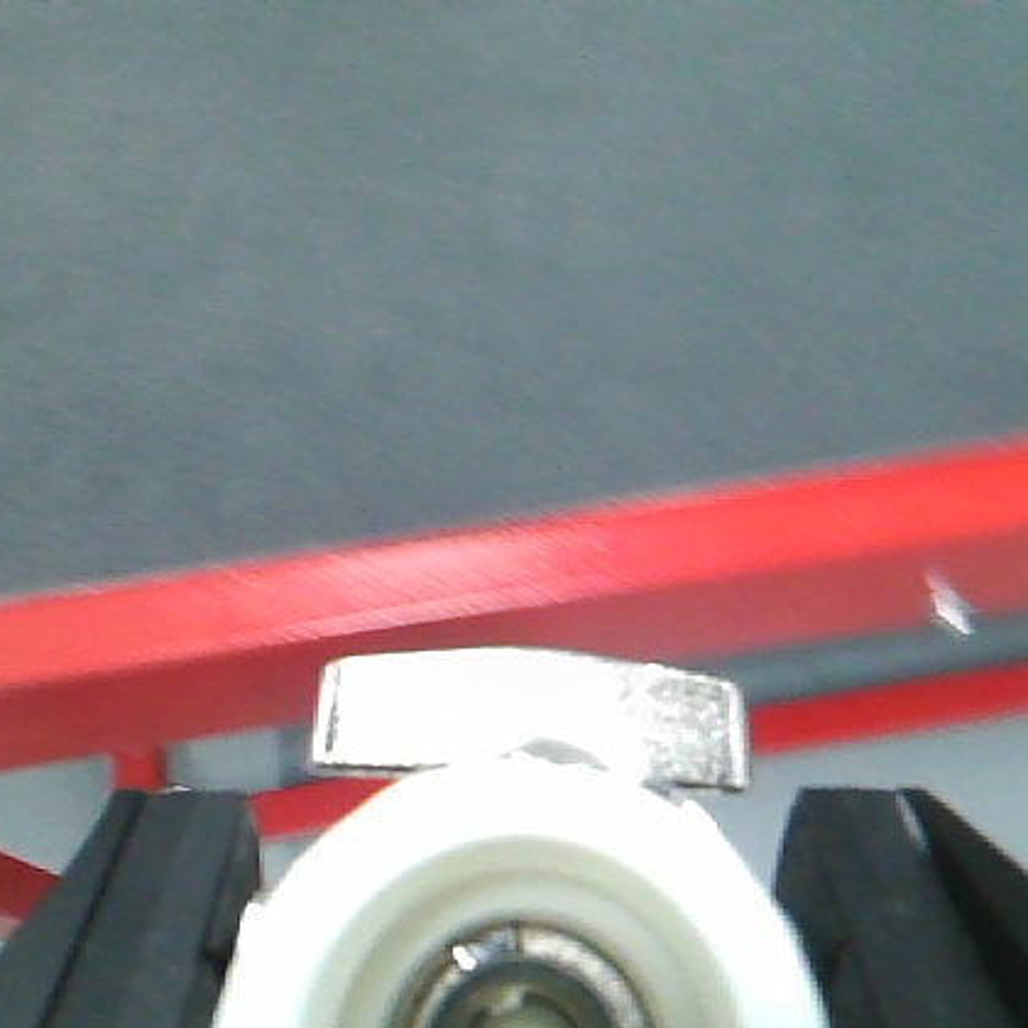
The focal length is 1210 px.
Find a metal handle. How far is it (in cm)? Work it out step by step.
Position in the image: (525, 715)
Opposite edges: (317, 706), (748, 725)
Size in pixels = √((748 − 317)² + (725 − 706)²) = 431 px
Physical size ≈ 4.2 cm
Distance from the camera = focal length × physical size ÷ size in pixels = 1210 × 4.2 ÷ 431 = 11.8 cm
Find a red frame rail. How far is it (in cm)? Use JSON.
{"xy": [544, 591], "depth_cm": 39.0}
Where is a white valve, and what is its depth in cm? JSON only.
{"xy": [515, 931], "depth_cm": 9.2}
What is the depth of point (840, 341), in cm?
47.6
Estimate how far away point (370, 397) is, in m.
0.444
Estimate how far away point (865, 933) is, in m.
0.090
